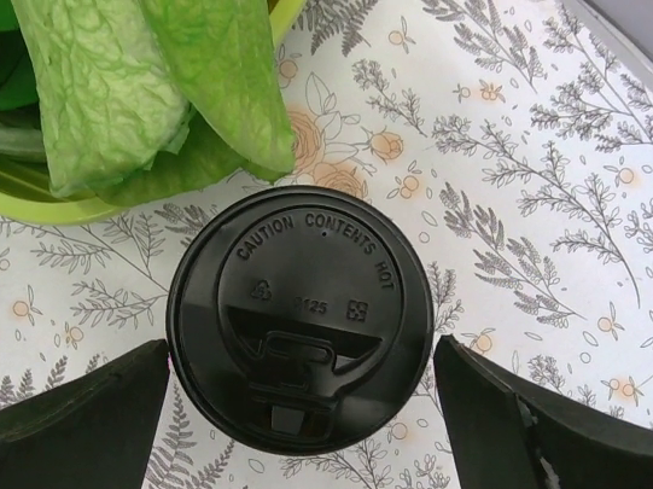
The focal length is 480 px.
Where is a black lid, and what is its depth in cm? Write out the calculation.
Position in the image: (298, 318)
Opposite edges: (299, 187), (299, 453)
Apparent span = 453 - 187 = 266 px
Physical span ≈ 8.2 cm
Distance from the camera = focal length · physical span / apparent span = 480 · 8.2 / 266 = 14.8 cm
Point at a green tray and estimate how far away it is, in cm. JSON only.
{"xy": [9, 187], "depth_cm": 19.5}
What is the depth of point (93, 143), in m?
0.133
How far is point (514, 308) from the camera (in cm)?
27.3
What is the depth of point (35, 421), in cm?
8.4
